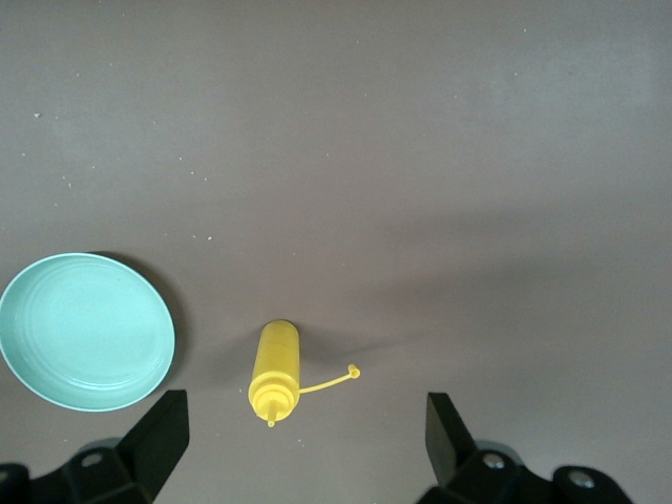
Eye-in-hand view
Lateral offset direction of the yellow squeeze bottle relative to the TCP: left or right? Answer: left
Lateral offset direction of the plate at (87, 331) relative to the TCP: left or right? Answer: left
What is the projected distance from the fingertips to the yellow squeeze bottle along the approach direction (cm)? Answer: 19.3 centimetres
How far into the scene is the plate, counting from the camera (cm)? Answer: 49.2 centimetres
